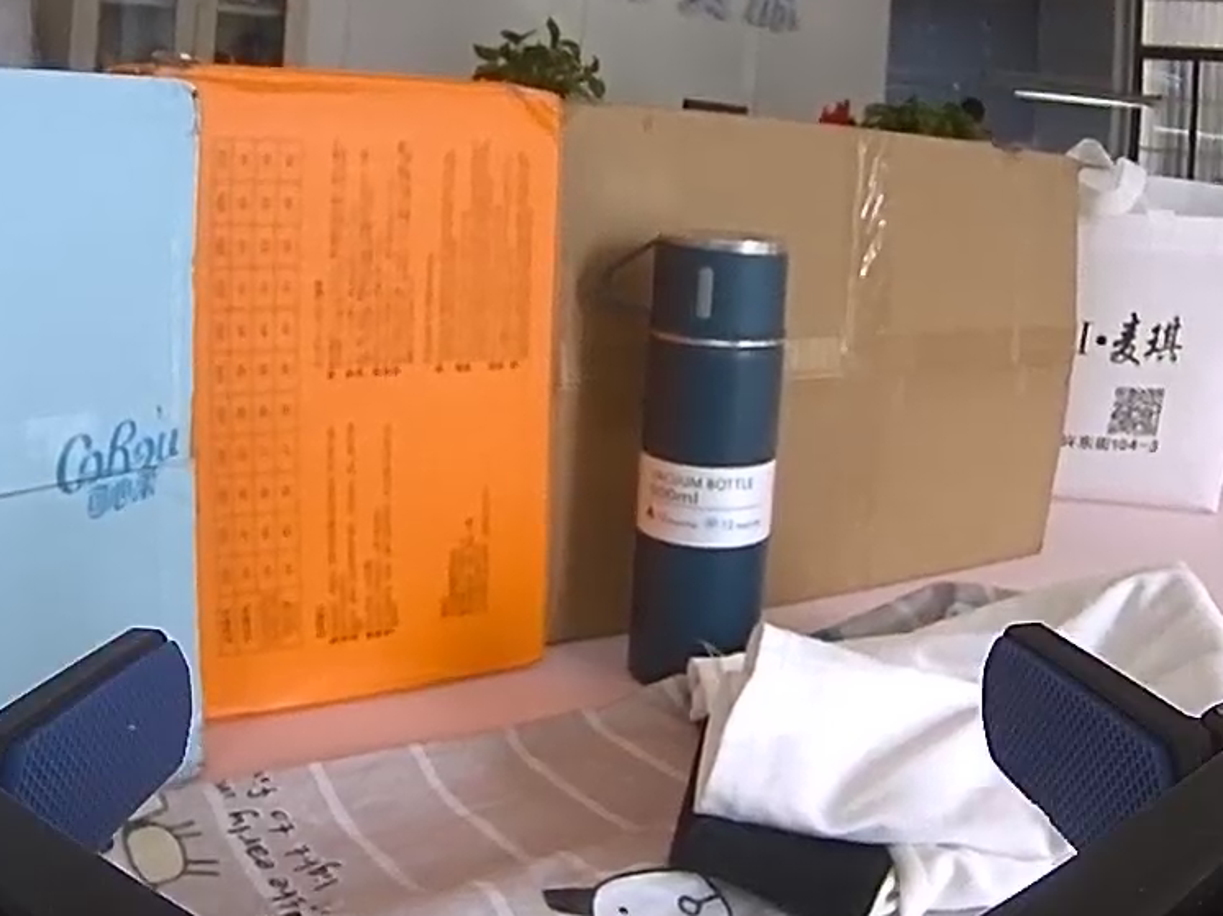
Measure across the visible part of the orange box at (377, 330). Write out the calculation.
True span ≈ 28.9 cm
Edge pixels: (360, 74), (401, 690)
Span in pixels = √((401 − 360)² + (690 − 74)²) = 617 px
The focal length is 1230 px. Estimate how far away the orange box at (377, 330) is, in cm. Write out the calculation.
Depth = focal length × true span ÷ span in pixels = 1230 × 28.9 ÷ 617 = 57.6 cm
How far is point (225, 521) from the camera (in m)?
0.51
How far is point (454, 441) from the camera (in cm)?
57.3
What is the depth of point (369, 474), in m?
0.55
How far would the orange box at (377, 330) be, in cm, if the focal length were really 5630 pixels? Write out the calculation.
Depth = focal length × true span ÷ span in pixels = 5630 × 28.9 ÷ 617 = 263.7 cm
